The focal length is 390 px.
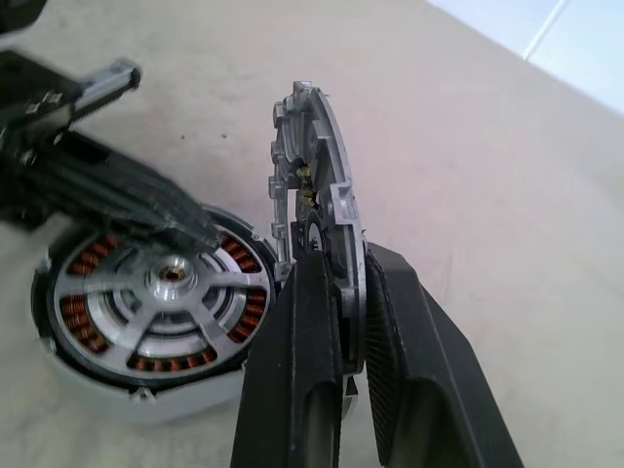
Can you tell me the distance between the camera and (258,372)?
0.061 m

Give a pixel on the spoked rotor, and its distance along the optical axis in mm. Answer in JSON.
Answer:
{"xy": [161, 297], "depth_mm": 145}

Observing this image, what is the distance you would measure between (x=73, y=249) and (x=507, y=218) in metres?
0.282

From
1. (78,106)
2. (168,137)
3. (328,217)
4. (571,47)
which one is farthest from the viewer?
(571,47)

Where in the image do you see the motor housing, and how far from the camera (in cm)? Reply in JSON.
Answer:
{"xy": [96, 381], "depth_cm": 12.6}

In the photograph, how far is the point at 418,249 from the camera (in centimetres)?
24.4

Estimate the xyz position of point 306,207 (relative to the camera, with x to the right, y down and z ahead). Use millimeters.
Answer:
(-1, -8, 124)

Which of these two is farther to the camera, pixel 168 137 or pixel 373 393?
pixel 168 137

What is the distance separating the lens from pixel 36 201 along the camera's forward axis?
0.489 ft

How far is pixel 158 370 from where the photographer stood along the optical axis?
0.432 feet

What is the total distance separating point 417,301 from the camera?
6.8cm

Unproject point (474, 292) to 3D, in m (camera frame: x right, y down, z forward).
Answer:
(0.100, 0.036, 0.232)

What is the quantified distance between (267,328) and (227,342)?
0.084 m

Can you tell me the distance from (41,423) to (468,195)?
29.2 centimetres

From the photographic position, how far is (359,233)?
0.263 ft

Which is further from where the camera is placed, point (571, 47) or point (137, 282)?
point (571, 47)

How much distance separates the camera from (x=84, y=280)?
5.49 inches

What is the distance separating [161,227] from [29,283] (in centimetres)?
7.5

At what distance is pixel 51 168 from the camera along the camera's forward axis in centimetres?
14.0
